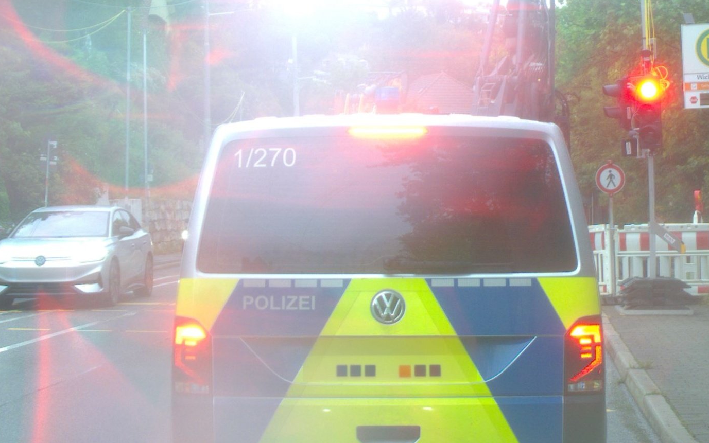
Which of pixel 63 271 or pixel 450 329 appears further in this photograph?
pixel 63 271

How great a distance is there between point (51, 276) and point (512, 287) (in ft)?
64.6

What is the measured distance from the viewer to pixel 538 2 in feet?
186

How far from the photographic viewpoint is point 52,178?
42.6 m

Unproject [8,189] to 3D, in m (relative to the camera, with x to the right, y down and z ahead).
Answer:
(-8.31, -0.77, 42.58)

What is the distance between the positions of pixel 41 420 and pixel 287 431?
20.9 ft

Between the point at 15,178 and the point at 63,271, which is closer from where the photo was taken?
the point at 63,271

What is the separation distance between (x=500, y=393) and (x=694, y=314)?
15397mm

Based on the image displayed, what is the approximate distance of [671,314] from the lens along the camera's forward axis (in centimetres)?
2201

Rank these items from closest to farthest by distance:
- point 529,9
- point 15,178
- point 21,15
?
point 15,178 < point 21,15 < point 529,9

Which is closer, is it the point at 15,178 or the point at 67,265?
the point at 67,265

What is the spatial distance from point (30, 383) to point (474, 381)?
30.0 ft

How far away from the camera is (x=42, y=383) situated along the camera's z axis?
1549cm

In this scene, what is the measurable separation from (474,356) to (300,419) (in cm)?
73

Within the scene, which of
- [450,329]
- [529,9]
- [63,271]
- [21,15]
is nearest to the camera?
[450,329]

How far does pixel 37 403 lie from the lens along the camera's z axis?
14129 millimetres

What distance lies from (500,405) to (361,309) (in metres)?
0.67

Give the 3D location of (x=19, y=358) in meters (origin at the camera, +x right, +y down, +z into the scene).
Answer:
(-3.32, 1.36, 17.60)

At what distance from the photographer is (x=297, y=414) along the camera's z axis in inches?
275

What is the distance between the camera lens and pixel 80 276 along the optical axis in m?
26.0

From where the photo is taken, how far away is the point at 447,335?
22.9ft

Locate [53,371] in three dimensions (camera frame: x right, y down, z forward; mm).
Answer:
(-2768, 1376, 16287)

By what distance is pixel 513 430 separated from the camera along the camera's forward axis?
275 inches
